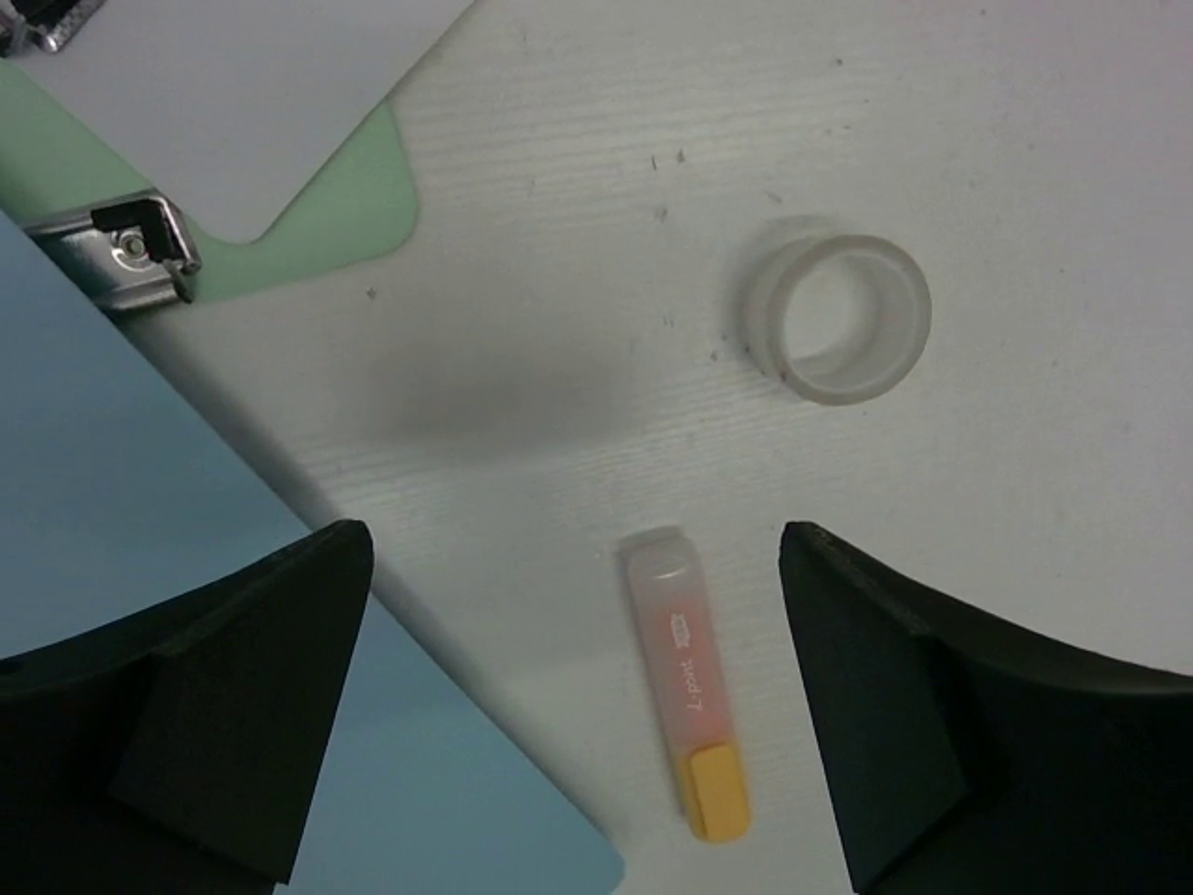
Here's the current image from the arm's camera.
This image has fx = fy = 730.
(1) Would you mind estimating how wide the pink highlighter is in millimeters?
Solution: About 24 mm.
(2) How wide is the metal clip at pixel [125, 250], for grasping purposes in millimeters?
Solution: About 32 mm.
